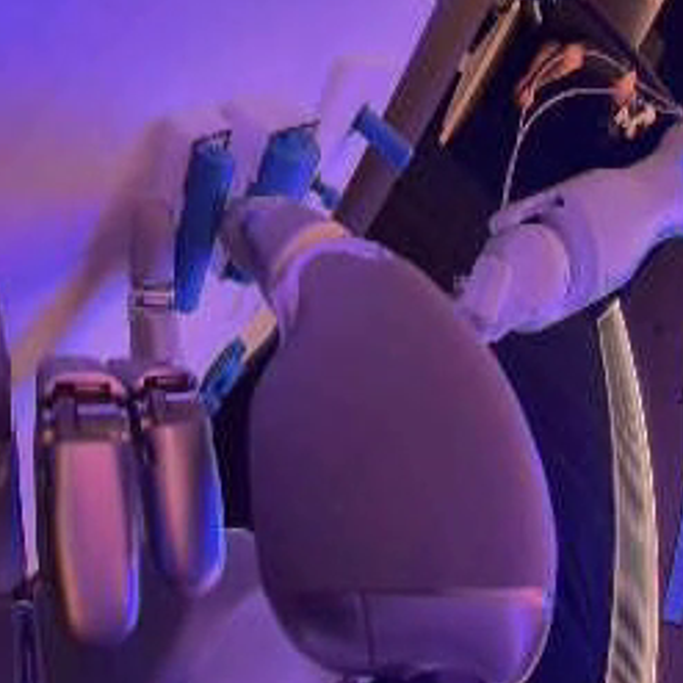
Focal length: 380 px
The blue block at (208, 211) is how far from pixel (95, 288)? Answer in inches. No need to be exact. The direct distance between pixel (95, 288) and the blue block at (208, 211) works out to 2 in.
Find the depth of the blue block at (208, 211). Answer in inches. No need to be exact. The distance from the camera to the blue block at (208, 211) is 4 in.
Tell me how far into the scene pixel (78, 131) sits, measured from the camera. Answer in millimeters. In this image, the depth of pixel (78, 131) is roughly 72 mm.
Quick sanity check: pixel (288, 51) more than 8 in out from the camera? nope
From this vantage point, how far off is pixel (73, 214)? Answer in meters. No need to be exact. The distance between the lens and pixel (73, 214) is 0.09 m.
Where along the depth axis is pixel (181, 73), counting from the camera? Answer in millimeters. Pixel (181, 73) lies at roughly 93 mm from the camera.
